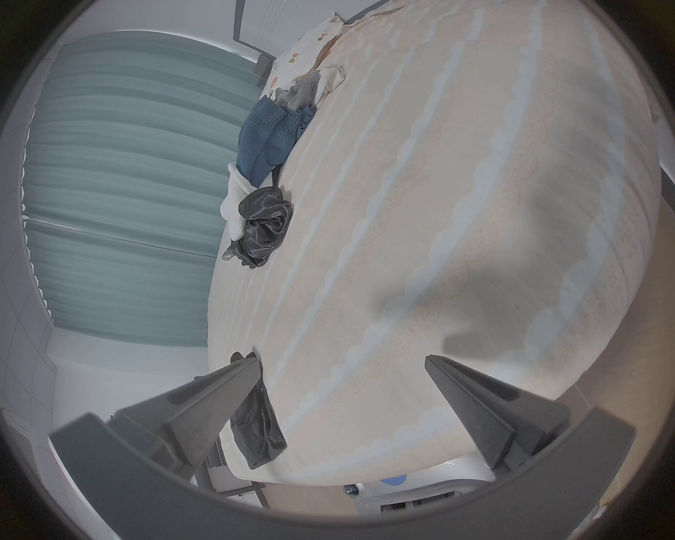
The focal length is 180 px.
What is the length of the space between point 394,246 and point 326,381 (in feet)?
0.49

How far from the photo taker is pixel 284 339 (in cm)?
25.2

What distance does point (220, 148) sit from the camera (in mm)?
1103

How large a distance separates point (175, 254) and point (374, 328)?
2.01 meters

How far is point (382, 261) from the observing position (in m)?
0.15

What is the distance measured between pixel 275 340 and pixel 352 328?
172 millimetres

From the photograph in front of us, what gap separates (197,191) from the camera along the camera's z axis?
1.20 m

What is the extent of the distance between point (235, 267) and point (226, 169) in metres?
1.15

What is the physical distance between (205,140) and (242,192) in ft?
4.36

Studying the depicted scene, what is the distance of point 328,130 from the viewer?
25.3 centimetres

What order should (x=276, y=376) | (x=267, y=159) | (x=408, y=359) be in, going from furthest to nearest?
(x=267, y=159) > (x=276, y=376) > (x=408, y=359)

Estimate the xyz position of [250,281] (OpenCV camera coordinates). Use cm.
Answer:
(-21.2, 2.7, 42.2)

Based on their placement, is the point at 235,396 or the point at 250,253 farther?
the point at 250,253

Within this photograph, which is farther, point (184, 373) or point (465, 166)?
point (184, 373)

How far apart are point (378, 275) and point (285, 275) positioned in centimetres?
17.1

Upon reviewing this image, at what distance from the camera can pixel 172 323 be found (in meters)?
1.75

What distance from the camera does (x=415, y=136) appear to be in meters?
0.13

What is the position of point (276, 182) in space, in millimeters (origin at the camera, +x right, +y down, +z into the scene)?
(-142, -204, 389)

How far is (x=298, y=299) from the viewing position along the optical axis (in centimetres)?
23.7

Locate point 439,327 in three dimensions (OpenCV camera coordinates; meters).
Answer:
(0.065, 0.036, 0.104)

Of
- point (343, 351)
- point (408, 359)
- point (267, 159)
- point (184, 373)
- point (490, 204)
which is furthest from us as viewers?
point (184, 373)

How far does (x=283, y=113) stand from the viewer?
294mm

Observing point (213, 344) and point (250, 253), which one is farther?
point (213, 344)
